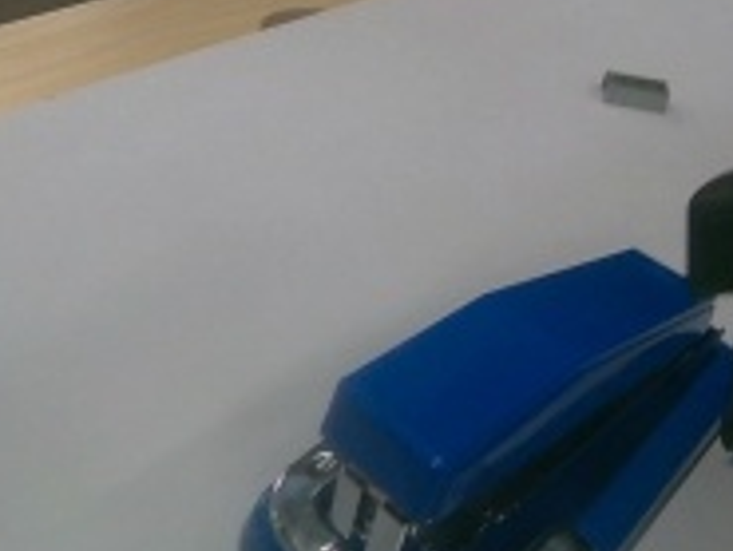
Estimate the depth separation of the point at (160, 386) relative to the point at (699, 263). (in centimetres) Just the number.
Answer:
4.9
From where this photo was taken, how far away is the point at (231, 378) in centimetres? Just the number.
Answer:
21.2
Which of these two is further from the camera: the point at (445, 61), the point at (406, 521)?
Answer:
point at (445, 61)
